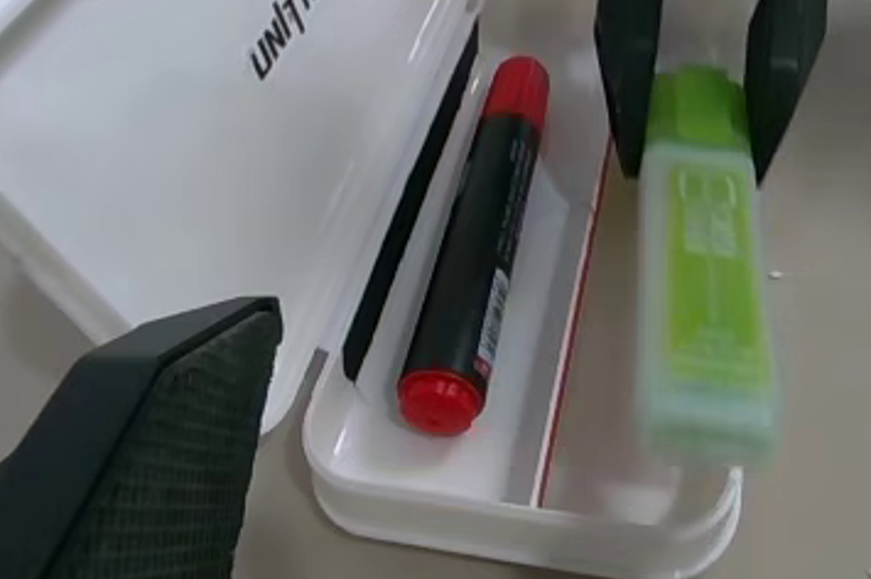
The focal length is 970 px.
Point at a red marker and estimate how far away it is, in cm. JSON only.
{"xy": [447, 366], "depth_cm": 20.3}
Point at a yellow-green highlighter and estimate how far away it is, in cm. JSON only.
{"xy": [705, 349], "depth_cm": 16.7}
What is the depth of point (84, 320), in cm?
17.3
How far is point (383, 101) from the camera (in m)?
0.272
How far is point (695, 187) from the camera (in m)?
0.203
